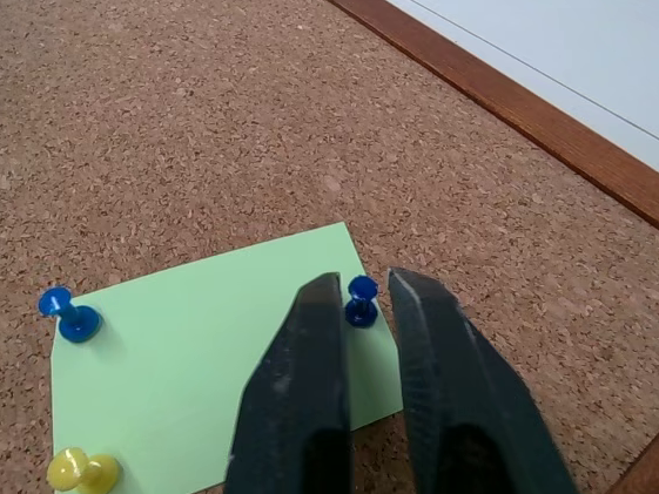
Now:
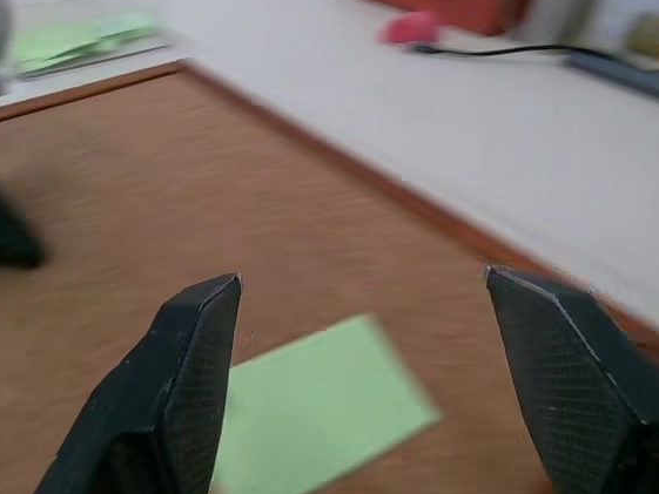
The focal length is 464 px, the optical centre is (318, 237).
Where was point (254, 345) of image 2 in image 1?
[167, 250]
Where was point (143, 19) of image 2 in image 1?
out of view
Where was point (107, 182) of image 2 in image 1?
[27, 16]
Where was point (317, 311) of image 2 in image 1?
[272, 206]
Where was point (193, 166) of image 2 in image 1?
[146, 0]
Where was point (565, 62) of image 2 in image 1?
out of view
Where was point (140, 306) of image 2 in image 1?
[23, 183]
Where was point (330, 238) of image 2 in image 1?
[314, 104]
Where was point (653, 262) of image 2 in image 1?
out of view
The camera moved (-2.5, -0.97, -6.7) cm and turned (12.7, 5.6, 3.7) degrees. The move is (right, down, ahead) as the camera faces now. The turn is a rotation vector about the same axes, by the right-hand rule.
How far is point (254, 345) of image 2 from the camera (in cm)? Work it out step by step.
Same point in image 1: (167, 250)
Lens distortion: small
With the camera's turn undone = (167, 250) rotated by (-12.7, -5.6, -3.7) degrees = (113, 370)
Parallax in x = 113 - 254 = -141 px
Pixels from centre = 113 - 318 = -205 px
Depth = (focal length * move right - pixels from centre * move ahead) / parallax = (464 * (-2.5) - (-205) * (-6.7)) / (-141) = (-1160 - 1373.5) / (-141) = -2533.5 / (-141) = 18.0 cm
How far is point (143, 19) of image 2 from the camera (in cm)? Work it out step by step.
Same point in image 1: out of view, so can't triangulate
Estimated depth ~ 44.1 cm
